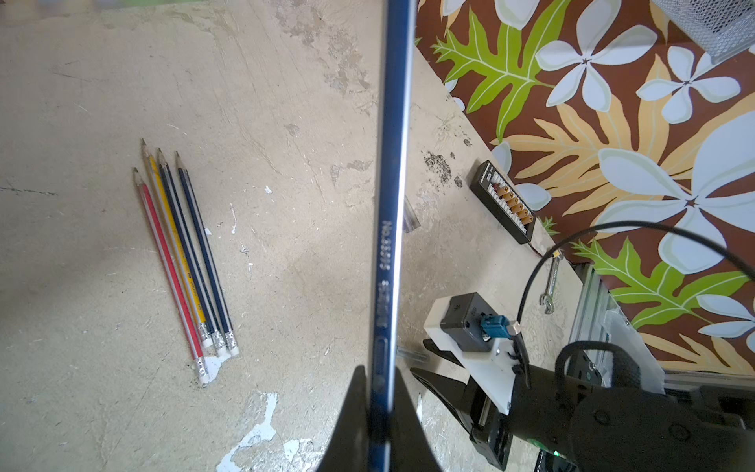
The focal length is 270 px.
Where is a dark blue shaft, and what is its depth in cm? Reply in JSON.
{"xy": [389, 281], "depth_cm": 6.3}
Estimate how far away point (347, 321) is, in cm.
28.8
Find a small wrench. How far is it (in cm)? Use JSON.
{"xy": [546, 299], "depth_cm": 46.8}
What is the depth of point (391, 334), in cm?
6.5
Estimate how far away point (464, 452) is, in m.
0.310
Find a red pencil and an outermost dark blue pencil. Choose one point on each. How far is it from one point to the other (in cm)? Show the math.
Red pencil: at (158, 235), depth: about 22.9 cm
Outermost dark blue pencil: at (221, 307), depth: about 23.3 cm
Offset across the image: about 7.9 cm
Depth offset = 23.3 - 22.9 = 0.4 cm
Total distance = sqrt(offset across the image^2 + depth offset^2) = sqrt(7.9^2 + 0.4^2) = 7.9 cm
